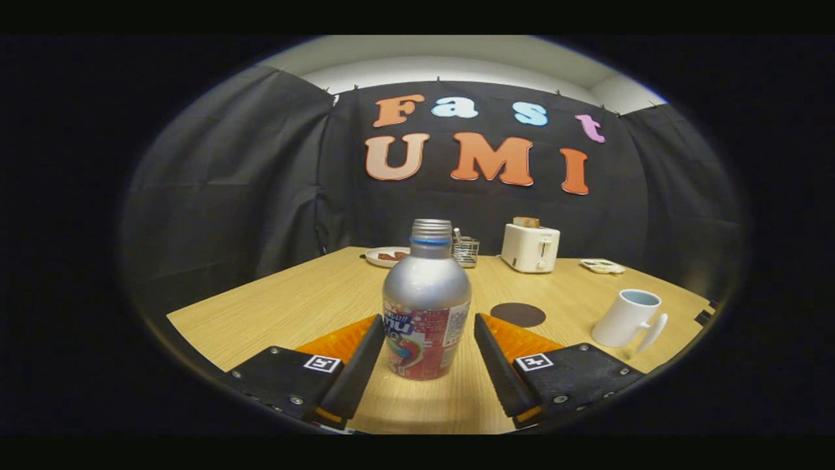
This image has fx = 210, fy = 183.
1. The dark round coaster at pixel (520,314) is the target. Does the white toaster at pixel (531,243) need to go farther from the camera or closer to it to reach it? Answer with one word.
Closer
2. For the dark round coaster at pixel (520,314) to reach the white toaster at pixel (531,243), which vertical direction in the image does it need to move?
Up
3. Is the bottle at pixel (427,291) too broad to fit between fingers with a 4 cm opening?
Yes
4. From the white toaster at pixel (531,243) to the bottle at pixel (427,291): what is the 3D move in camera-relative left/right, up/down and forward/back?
Left 31.1 cm, down 3.7 cm, back 41.8 cm
